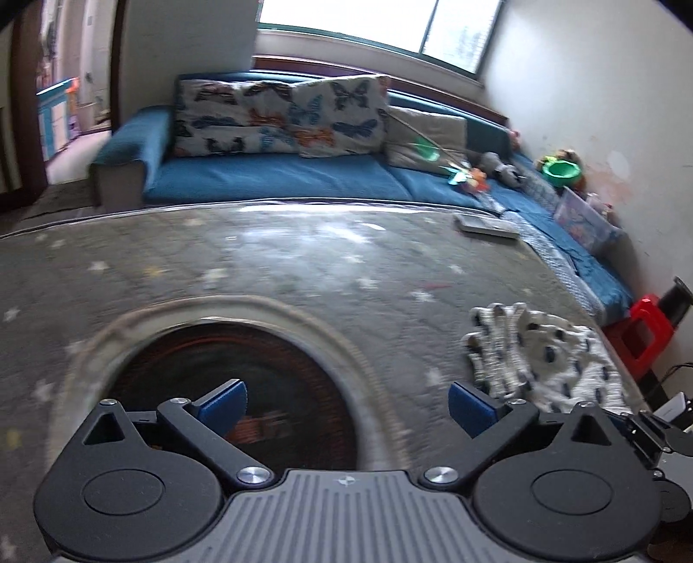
Of pixel column 323, row 323 and pixel column 216, row 453, the more distant from the viewpoint is pixel column 323, row 323.
Pixel column 396, row 119 has a depth from the camera of 1646mm.
Pixel column 95, row 354 is at a depth of 235mm.
The Euclidean distance from pixel column 216, row 453 to pixel column 307, row 193 measures 1245mm.
The estimated depth of pixel column 147, row 305 from the camera is 292mm.
